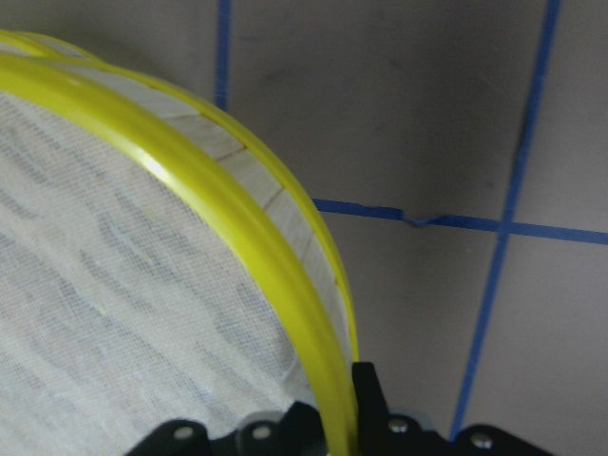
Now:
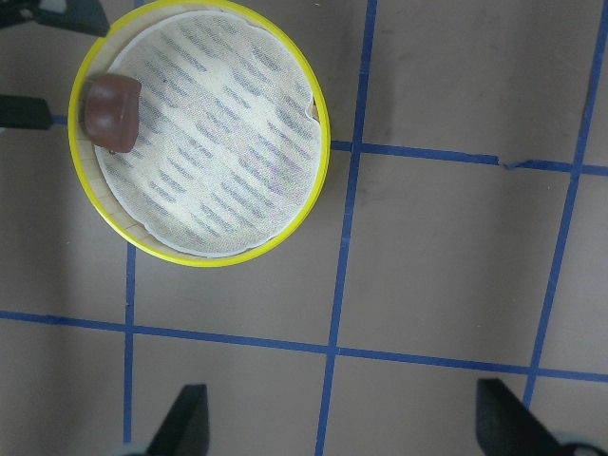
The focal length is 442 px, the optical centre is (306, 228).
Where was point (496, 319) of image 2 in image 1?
[401, 404]
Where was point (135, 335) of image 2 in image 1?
out of view
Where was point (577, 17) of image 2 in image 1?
[511, 24]
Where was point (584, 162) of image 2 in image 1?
[514, 220]
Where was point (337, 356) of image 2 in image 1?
hidden
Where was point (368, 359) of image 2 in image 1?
hidden
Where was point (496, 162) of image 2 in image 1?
[400, 217]
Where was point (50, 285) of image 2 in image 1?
out of view
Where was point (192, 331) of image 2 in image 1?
hidden
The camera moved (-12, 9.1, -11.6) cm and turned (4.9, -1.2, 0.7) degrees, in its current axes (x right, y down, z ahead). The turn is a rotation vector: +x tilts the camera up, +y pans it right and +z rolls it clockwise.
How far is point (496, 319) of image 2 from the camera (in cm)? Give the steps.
Same point in image 1: (401, 404)
Lens distortion: small
Without the rotation = (401, 404) rotated by (-4.9, 1.2, -0.7) degrees = (417, 449)
Shift in y = 449 - 319 = 130 px
Pixels from centre = 449 - 228 = 221 px
Depth = (focal length × move down - pixels from centre × move ahead) / shift = (442 × 9.1 - 221 × (-11.6)) / 130 = (4022.2 - (-2563.6)) / 130 = 6585.8 / 130 = 50.7 cm
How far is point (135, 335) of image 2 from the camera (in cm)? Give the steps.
Same point in image 1: out of view, so can't triangulate
Estimated depth ≈ 53.4 cm
